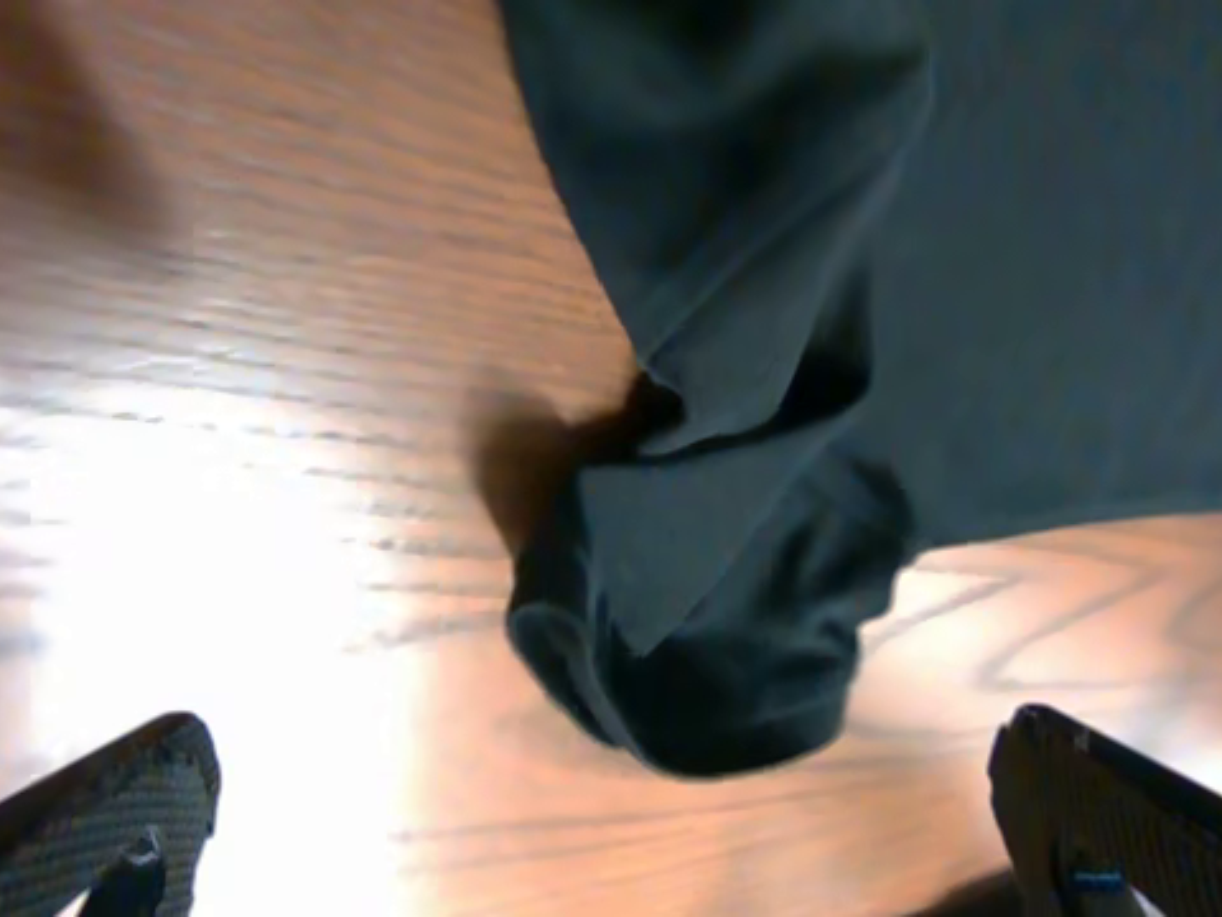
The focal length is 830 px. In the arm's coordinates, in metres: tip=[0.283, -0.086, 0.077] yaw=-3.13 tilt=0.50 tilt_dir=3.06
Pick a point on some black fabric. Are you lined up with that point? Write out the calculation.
Black fabric: at (999, 238)
Going straight down, the gripper lands at: (385, 436)
Offset right in the picture ~ 0.171 m
Offset up in the picture ~ 0.022 m
Picture right, in the arm's axes = (cos(yaw), sin(yaw)) = (cos(-3.13), sin(-3.13)) = (-1.000, -0.012)
Picture up, in the arm's axes = (-sin(yaw), cos(yaw)) = (0.012, -1.000)
Move = offset right * picture right + offset up * picture up = 0.171 * (-1.000, -0.012) + 0.022 * (0.012, -1.000) = (-0.171, -0.024) m
Goal = tip + move = (0.283, -0.086) + (-0.171, -0.024) = (0.112, -0.110) m
Length of the move = sqrt((-0.171)**2 + (-0.024)**2) = 0.173 m
Lined up (within 0.02 m)? 0.173 >= 0.02, so no
